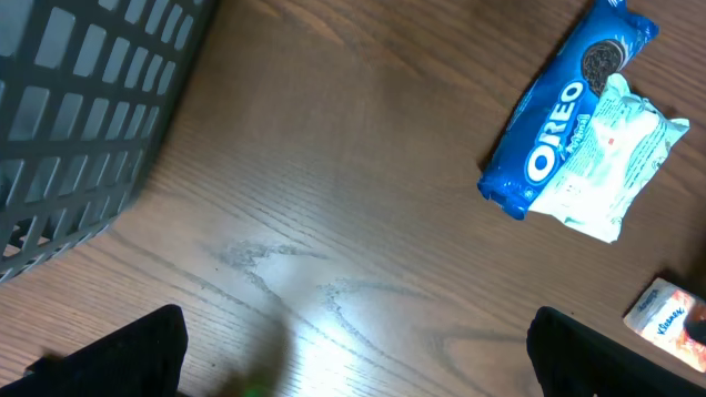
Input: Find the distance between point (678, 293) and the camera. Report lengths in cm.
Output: 32.1 cm
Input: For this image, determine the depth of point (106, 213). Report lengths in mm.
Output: 282 mm
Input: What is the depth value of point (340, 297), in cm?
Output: 34.6 cm
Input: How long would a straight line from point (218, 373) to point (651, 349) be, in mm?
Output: 430 mm
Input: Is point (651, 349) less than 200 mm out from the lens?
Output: no
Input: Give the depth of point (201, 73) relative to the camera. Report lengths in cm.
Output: 31.9 cm
